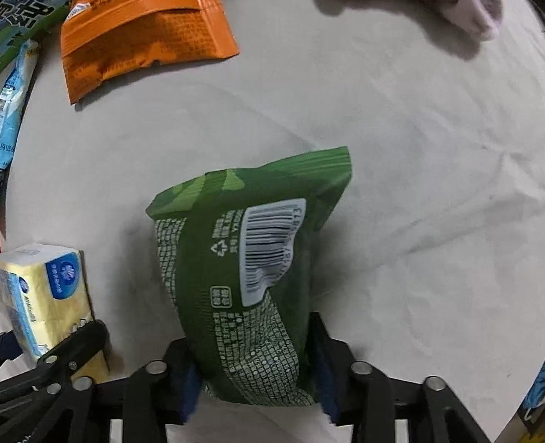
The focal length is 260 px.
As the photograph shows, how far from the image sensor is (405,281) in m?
0.115

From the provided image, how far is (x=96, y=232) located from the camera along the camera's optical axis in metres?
0.126

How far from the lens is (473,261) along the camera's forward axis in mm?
111

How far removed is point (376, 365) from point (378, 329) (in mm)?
23

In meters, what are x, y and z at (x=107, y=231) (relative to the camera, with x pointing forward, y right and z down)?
(0.126, -0.094, 0.003)

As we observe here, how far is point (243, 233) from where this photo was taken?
0.234ft

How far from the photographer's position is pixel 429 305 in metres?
0.114

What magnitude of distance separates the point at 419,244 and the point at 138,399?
0.439 ft

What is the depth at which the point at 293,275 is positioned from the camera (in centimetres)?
8.0

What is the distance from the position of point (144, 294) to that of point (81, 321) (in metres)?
0.052

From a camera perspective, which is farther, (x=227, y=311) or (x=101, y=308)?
(x=101, y=308)

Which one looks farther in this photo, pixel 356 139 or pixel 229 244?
pixel 356 139

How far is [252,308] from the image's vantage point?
7.3cm

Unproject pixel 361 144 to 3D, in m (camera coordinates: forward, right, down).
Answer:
(0.114, 0.042, -0.037)

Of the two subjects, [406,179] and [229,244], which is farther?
[406,179]

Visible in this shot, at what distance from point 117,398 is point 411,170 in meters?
0.154

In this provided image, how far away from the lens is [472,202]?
0.357 feet

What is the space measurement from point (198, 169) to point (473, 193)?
0.477ft

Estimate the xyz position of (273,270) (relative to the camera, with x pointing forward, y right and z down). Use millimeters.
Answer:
(74, 0, 14)

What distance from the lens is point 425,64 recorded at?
10.7 centimetres

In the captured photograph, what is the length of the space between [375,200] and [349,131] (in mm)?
35
